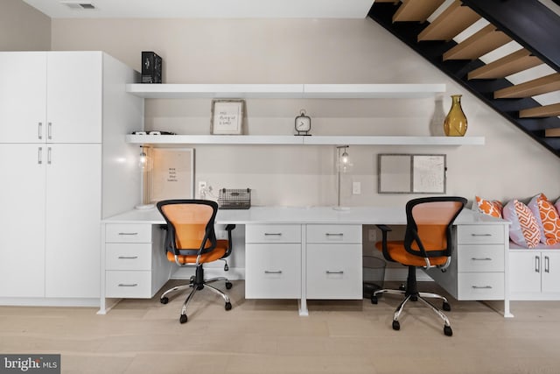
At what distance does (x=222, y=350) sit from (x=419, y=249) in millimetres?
1494

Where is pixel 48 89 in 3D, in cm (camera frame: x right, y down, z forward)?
(-179, -75, 244)

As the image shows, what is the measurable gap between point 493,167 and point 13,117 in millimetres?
4207

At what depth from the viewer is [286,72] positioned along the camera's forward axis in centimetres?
311

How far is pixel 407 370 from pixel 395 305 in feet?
2.79

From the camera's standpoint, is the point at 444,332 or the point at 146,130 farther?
the point at 146,130

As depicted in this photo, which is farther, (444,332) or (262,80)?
(262,80)

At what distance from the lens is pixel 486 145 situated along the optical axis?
3.08 m

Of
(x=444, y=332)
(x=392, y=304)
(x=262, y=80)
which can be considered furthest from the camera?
(x=262, y=80)

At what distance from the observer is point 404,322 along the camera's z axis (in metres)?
2.29

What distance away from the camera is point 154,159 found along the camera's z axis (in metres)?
3.13

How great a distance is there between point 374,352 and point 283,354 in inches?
22.1

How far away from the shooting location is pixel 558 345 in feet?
6.64

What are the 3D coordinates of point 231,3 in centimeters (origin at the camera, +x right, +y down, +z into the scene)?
(-44, -165, 283)

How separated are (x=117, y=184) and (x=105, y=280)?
0.79 meters

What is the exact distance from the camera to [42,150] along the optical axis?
96.3 inches

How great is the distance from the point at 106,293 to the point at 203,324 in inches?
32.2

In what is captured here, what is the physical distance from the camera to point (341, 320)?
2.34 m

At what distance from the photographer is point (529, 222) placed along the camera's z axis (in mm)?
2775

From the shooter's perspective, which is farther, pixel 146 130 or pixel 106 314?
pixel 146 130

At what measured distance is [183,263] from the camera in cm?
238

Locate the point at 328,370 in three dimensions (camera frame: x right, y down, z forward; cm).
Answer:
(27, 104, 178)

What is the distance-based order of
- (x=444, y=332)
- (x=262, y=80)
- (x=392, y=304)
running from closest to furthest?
1. (x=444, y=332)
2. (x=392, y=304)
3. (x=262, y=80)
